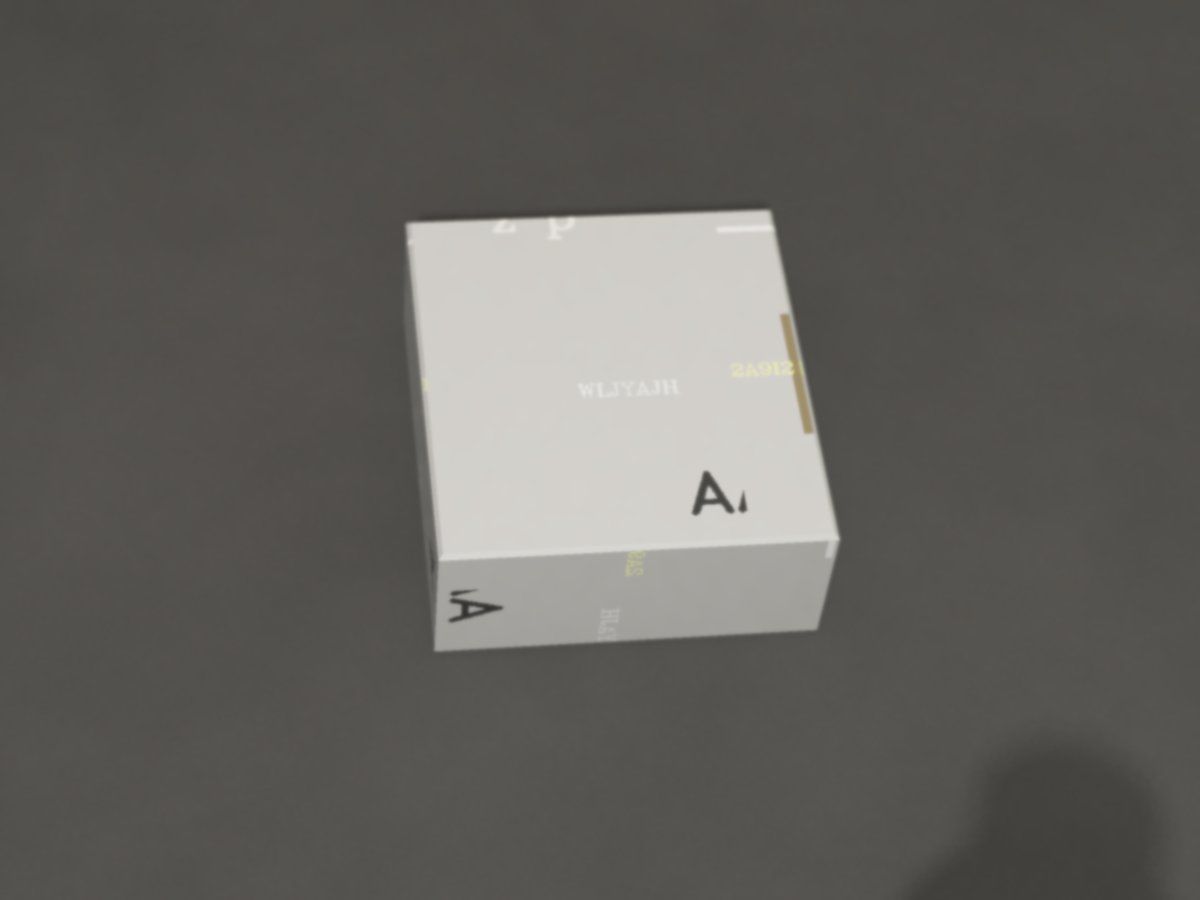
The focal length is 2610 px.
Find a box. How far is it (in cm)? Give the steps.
Location: (612, 431)
Edges: (609, 216), (633, 639)
Span in the image = sqrt((633 - 609)^2 + (639 - 216)^2) = 424 px
Real span ≈ 8.2 cm
Depth = focal length * real span / span in the image = 2610 * 8.2 / 424 = 50.5 cm
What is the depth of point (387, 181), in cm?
53.6
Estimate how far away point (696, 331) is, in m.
0.48
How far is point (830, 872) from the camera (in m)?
0.45
